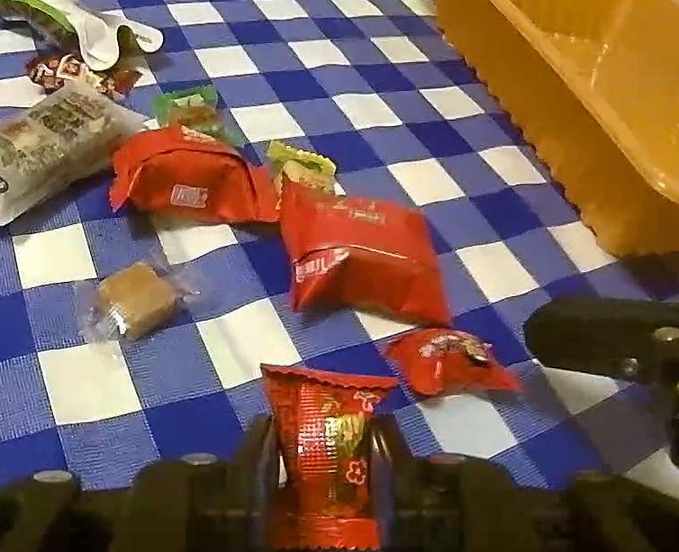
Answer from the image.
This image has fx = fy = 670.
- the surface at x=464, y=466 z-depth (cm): 9.9
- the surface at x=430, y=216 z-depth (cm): 28.3
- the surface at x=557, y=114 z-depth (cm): 29.8
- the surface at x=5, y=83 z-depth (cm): 28.7
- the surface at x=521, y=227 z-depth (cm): 29.3
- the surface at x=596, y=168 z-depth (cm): 27.9
